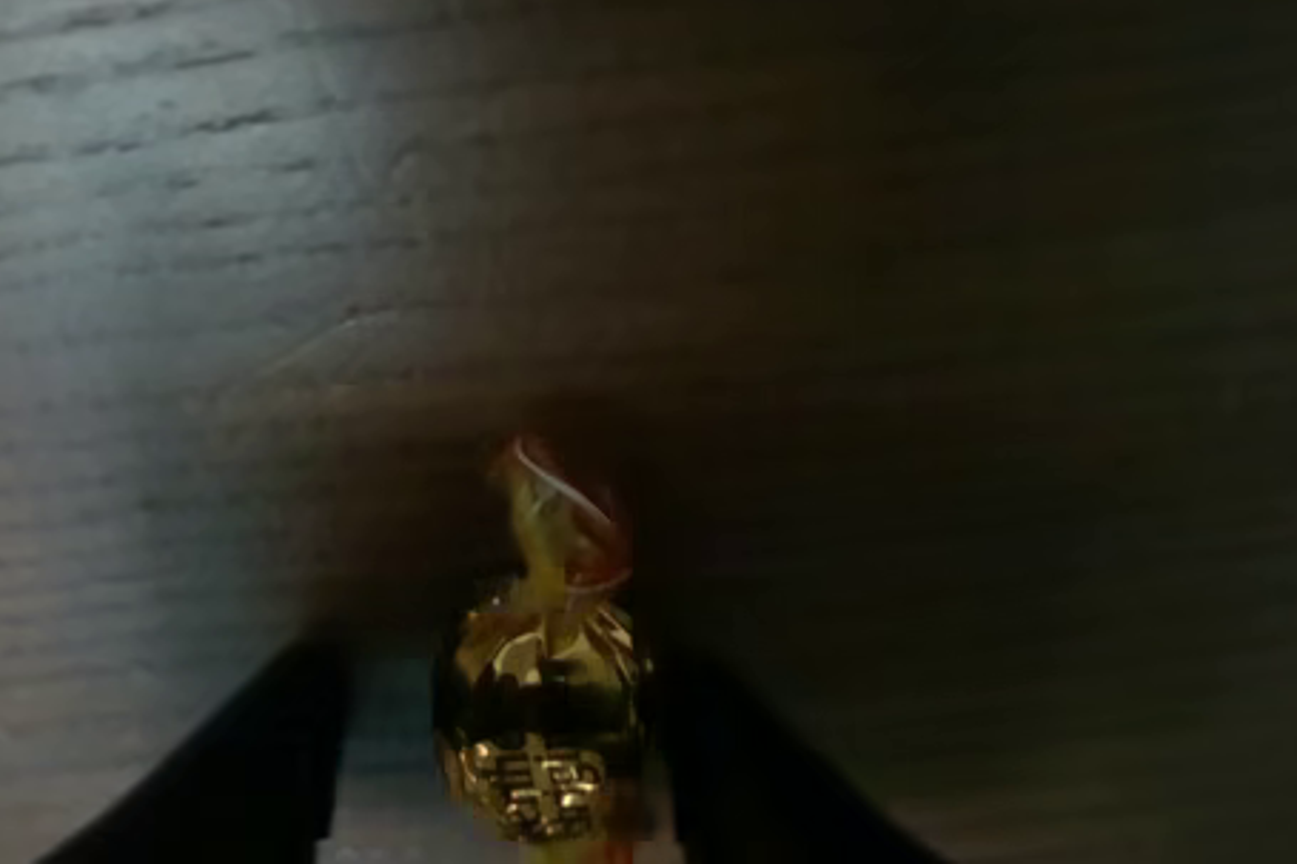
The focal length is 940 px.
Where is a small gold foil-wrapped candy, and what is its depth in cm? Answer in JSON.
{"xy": [540, 665], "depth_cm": 8.0}
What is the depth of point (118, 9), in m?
0.074
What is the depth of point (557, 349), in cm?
8.5
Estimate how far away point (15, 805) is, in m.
0.099
